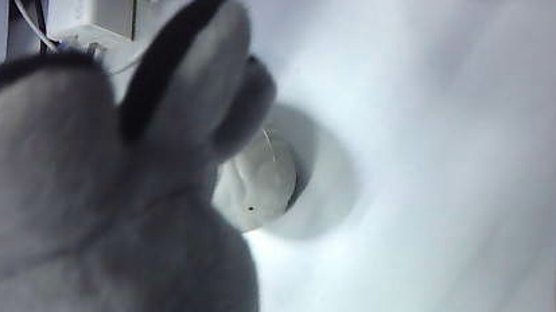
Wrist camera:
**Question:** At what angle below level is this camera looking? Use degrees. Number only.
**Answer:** 52

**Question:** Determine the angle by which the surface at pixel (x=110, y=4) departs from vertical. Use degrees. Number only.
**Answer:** 3

